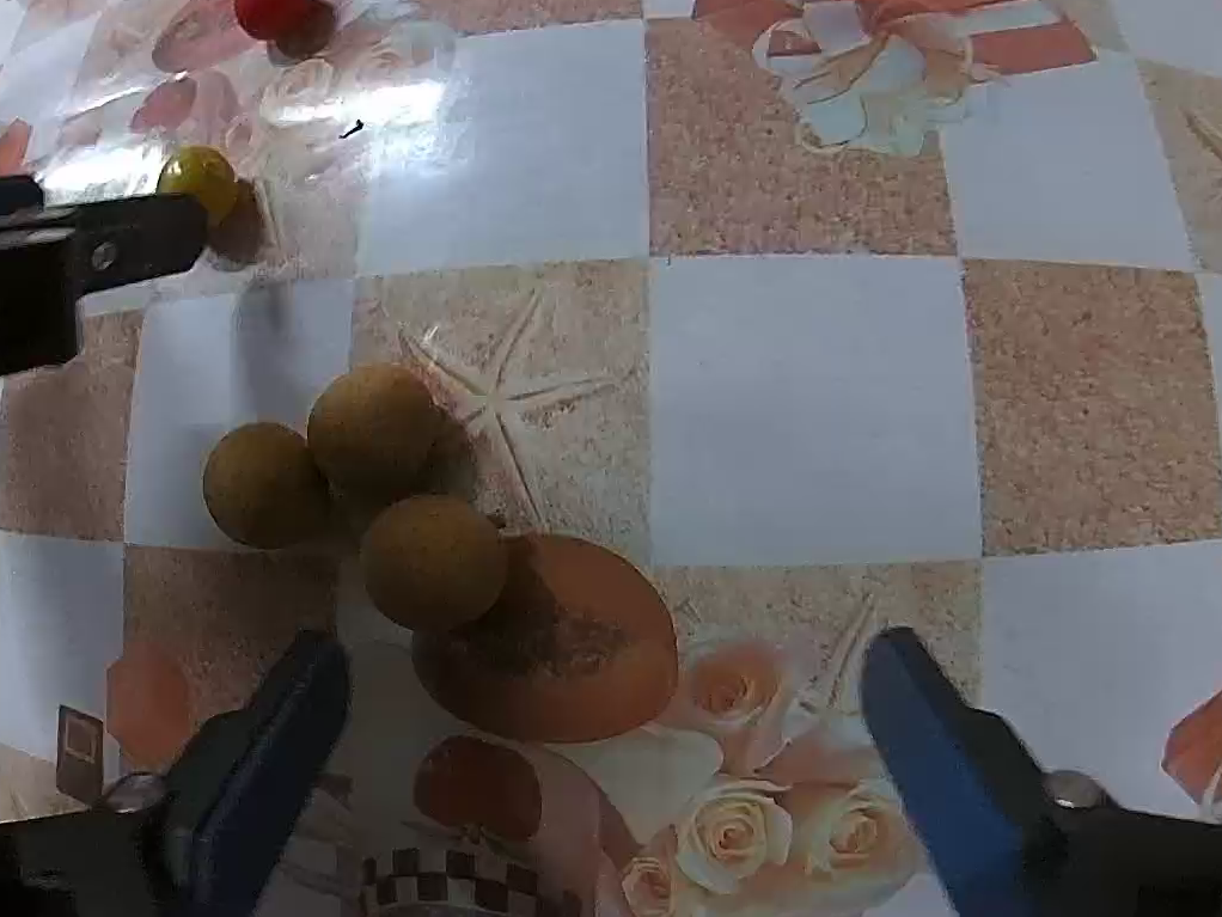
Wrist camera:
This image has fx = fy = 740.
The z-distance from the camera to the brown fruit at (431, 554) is 125 mm.
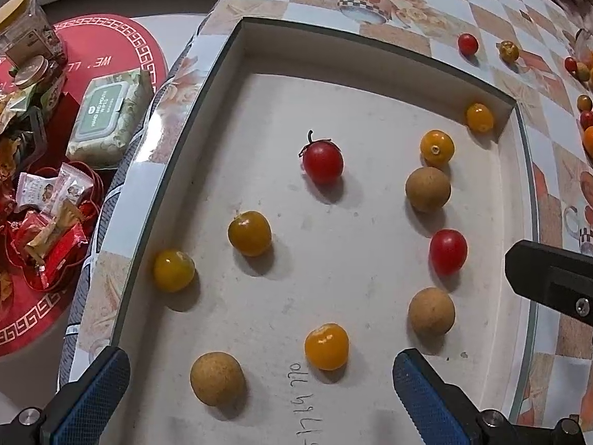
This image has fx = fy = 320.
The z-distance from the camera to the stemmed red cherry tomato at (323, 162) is 159 mm.
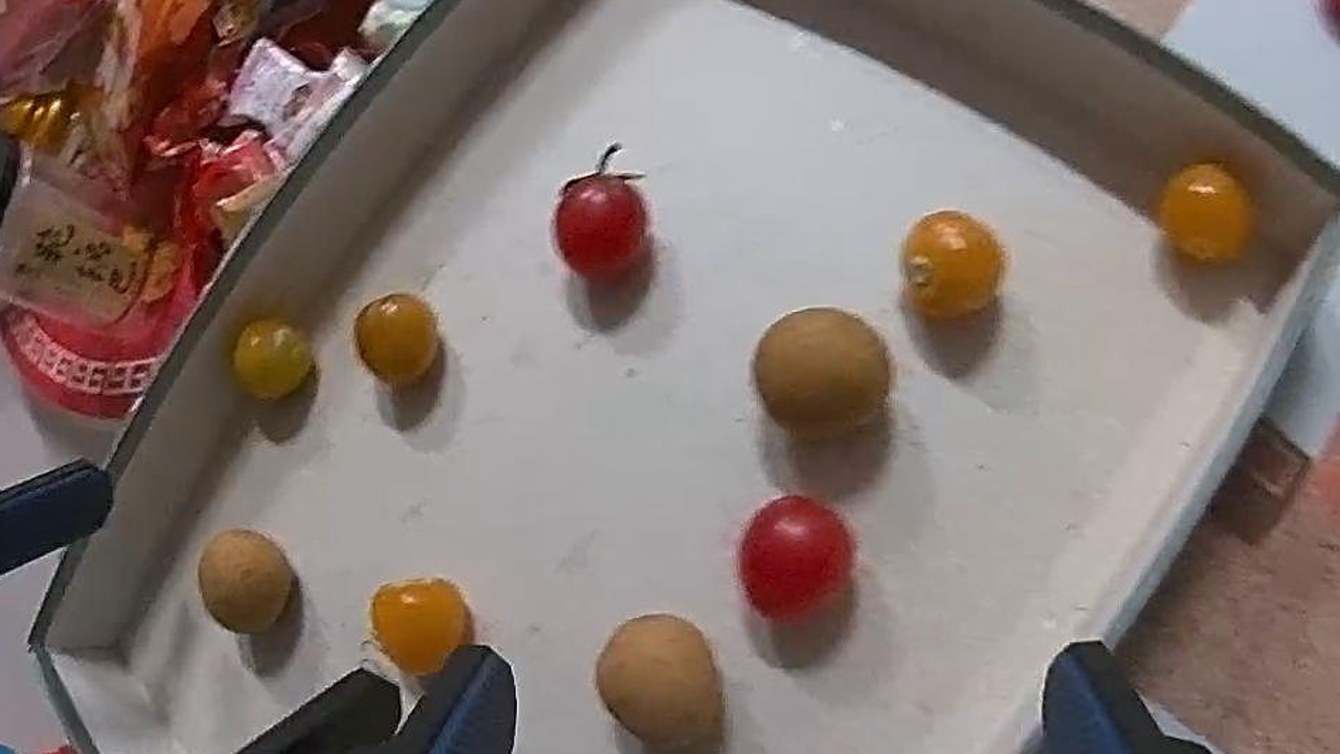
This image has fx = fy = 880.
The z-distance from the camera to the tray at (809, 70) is 205 mm.
